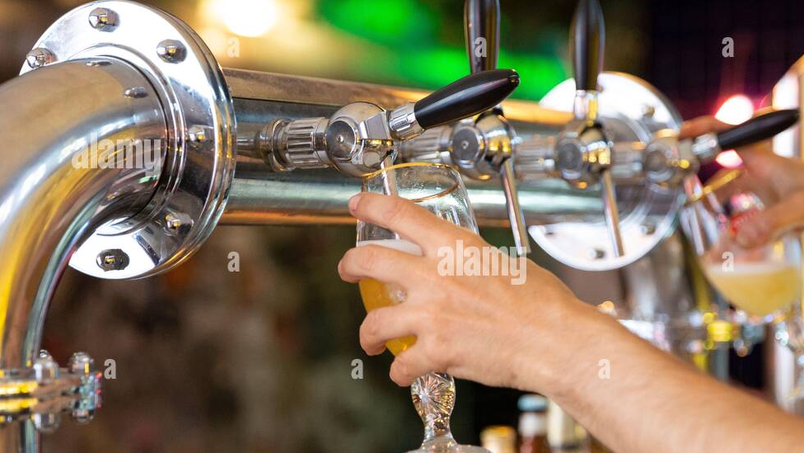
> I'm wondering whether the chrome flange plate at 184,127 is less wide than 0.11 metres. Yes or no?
No
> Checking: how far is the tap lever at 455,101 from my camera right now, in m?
Approximately 1.20 metres
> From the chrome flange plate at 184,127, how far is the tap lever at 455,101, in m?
Approximately 0.18 metres
